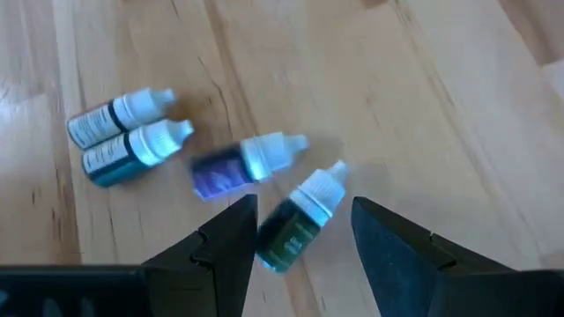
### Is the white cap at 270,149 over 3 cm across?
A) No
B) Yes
A

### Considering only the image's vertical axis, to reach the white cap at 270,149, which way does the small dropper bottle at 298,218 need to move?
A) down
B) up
B

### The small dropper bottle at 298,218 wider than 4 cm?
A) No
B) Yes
A

